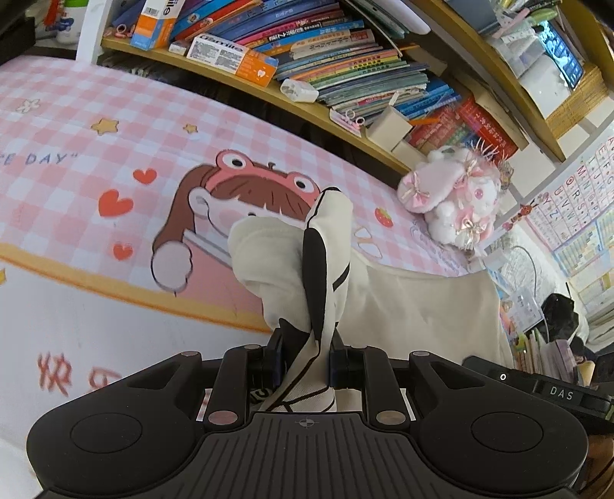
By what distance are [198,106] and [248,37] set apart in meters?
0.161

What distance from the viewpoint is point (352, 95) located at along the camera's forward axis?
1.470 ft

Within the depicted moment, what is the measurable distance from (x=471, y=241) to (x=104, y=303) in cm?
56.5

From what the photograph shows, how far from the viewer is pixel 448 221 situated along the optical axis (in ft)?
1.472

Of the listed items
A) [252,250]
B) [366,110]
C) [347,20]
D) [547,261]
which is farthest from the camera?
[547,261]

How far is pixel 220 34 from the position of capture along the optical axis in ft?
1.143

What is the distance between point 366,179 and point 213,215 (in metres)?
0.302

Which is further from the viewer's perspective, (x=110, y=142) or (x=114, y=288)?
(x=110, y=142)

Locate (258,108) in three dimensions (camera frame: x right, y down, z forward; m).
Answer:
(-0.083, -0.259, 0.422)

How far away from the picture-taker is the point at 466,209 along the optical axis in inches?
17.53

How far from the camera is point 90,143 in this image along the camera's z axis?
215mm

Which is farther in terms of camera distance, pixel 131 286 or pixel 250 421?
pixel 131 286

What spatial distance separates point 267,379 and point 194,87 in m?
0.509

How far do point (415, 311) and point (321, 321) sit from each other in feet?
0.357

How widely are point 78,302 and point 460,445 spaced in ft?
0.717

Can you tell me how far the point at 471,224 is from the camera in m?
0.462

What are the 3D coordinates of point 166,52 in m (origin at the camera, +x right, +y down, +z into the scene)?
(-0.221, -0.330, 0.315)

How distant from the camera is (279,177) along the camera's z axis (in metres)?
0.342

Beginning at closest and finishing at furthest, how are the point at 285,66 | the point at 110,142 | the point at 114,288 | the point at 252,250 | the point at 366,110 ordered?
the point at 252,250, the point at 114,288, the point at 110,142, the point at 285,66, the point at 366,110

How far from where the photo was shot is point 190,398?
0.074 metres

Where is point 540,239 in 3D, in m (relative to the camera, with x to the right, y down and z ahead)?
(1.126, -0.123, 1.050)

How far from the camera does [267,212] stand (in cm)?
29.6

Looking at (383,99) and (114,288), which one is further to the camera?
(383,99)
